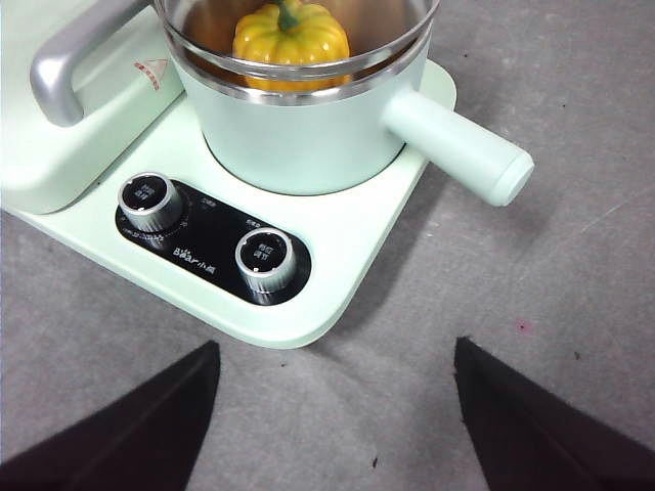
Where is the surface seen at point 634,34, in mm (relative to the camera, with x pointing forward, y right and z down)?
(464, 301, -212)

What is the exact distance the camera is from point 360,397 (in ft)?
0.961

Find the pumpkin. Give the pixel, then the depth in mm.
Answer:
(291, 37), 303 mm

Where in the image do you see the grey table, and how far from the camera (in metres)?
(572,298), 0.324 metres

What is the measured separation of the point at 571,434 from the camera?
0.076 metres

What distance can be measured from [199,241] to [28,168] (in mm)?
110

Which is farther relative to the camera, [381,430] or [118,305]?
[118,305]

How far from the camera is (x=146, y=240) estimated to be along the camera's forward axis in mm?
286

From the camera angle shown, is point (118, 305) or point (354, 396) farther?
point (118, 305)

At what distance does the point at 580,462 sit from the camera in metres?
0.069

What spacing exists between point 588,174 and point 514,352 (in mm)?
172

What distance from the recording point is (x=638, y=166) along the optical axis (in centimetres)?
38.1

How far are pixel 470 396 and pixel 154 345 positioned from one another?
258mm

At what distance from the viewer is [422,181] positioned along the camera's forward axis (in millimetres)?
378

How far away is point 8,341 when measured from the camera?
0.315 meters

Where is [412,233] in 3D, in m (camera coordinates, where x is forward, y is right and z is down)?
(0.353, 0.059, -0.008)

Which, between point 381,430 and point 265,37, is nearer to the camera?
point 381,430

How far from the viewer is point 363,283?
332 millimetres

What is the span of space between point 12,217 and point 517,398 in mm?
405
